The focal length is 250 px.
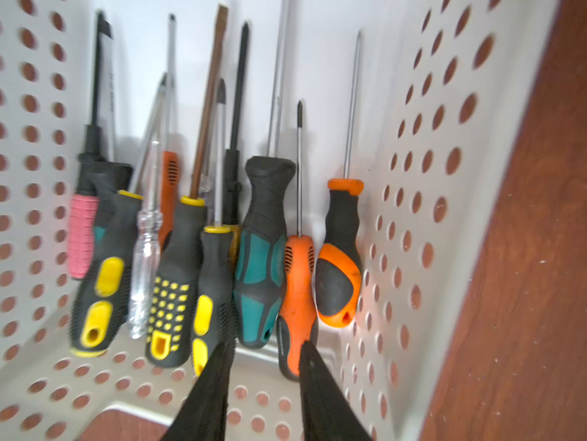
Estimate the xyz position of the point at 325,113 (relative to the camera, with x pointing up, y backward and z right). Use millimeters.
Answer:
(59, -146, 17)

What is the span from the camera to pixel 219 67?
13.9 centimetres

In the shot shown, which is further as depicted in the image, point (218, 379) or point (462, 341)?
point (462, 341)

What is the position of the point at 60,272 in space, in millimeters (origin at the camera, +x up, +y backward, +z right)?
(-34, -152, -160)

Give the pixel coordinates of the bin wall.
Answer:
(2, 153)

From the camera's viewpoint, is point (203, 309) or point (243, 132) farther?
point (243, 132)

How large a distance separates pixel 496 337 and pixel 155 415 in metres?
0.212

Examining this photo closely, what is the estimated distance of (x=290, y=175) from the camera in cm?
13.6

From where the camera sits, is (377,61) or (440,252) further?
(377,61)

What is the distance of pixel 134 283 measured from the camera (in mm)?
129

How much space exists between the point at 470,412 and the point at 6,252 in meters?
0.299

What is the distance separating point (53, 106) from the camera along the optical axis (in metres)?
0.129

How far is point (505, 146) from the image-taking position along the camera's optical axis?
7.1cm

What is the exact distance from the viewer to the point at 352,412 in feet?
0.213

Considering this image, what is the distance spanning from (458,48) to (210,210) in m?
0.129

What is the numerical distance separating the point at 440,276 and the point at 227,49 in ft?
0.497

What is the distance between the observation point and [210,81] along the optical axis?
13.8 cm

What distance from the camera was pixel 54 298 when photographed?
5.91 inches

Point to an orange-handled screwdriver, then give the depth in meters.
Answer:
(298,297), 0.149 meters
